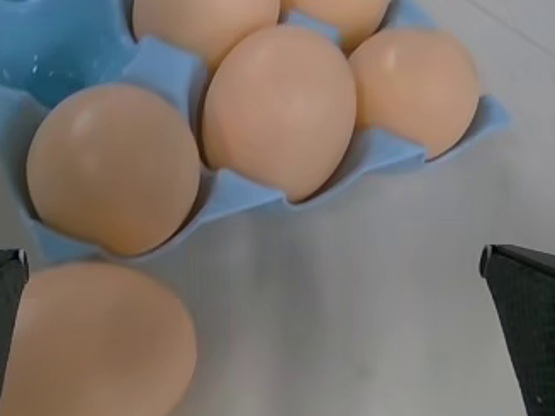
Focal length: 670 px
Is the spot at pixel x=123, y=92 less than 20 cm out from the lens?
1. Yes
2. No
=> 1. Yes
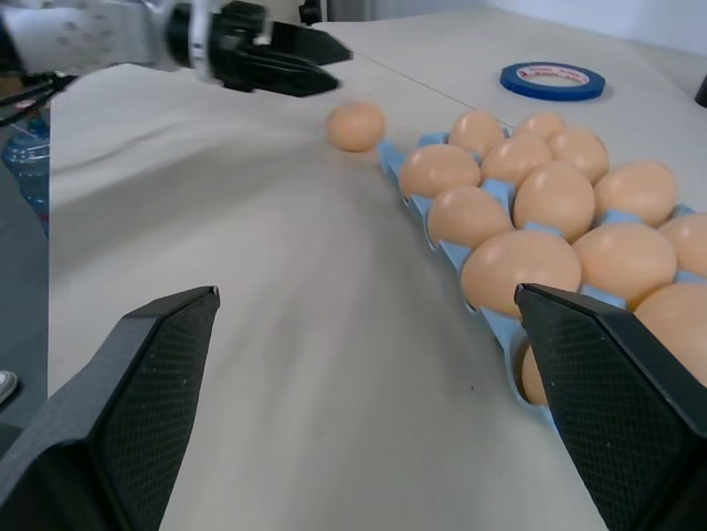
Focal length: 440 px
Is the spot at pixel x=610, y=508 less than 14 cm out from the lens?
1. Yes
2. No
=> 1. Yes
